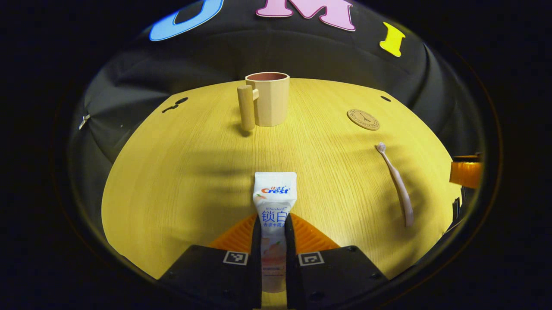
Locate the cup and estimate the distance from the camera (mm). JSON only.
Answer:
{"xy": [267, 98], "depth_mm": 207}

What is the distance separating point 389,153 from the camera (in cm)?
21.5

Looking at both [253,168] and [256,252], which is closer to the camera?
[256,252]

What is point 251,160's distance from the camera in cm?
20.4

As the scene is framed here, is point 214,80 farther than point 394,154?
Yes

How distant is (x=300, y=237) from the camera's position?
0.308 ft

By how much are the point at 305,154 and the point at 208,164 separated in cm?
15.4

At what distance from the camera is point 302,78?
18.01 inches

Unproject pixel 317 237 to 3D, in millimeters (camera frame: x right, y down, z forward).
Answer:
(33, 71, 92)

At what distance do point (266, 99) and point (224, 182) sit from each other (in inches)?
6.40

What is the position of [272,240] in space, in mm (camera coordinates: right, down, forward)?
(-3, 84, 107)

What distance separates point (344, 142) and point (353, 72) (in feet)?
1.530

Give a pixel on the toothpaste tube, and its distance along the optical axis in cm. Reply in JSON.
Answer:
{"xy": [274, 202], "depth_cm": 13.5}

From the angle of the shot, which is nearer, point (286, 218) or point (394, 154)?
point (286, 218)

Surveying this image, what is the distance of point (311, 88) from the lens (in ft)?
1.270

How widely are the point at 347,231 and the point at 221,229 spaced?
0.156 metres

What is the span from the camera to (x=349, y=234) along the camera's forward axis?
0.131m

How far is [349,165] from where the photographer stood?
0.198 metres

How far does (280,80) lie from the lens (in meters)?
0.187
